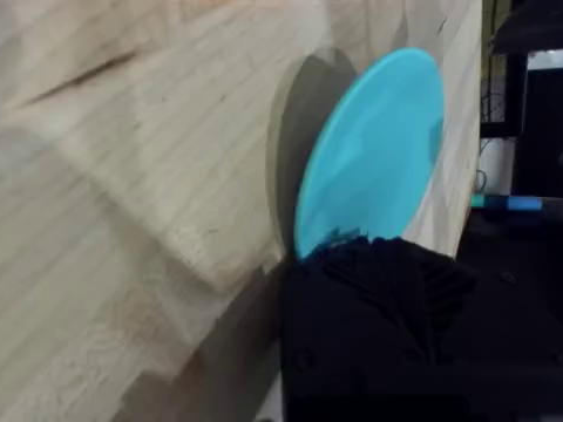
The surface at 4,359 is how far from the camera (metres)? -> The depth is 0.078 m.
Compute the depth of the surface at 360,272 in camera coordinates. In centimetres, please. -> Close to 15.8 cm.
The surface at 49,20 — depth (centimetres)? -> Estimated at 8.1 cm.
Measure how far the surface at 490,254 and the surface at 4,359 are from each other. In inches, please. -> They're about 88.4 in apart.
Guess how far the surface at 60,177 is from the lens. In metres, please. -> Looks like 0.085 m.
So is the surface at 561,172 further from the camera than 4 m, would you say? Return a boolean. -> False
